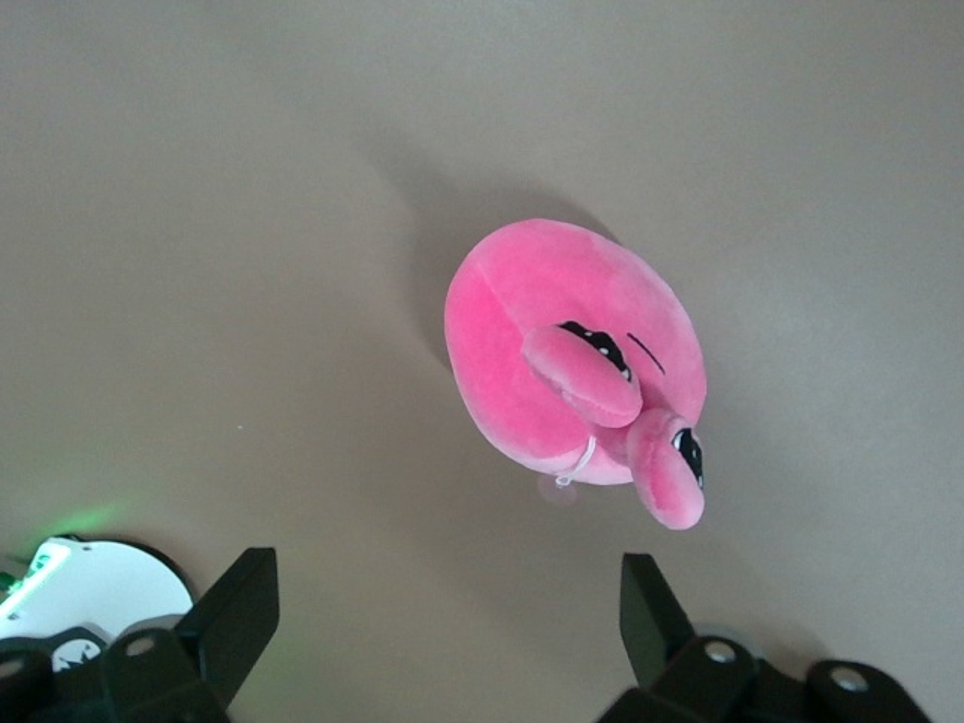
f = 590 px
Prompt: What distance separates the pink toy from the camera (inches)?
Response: 10.6

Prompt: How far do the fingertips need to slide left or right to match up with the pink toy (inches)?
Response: right by 2.0

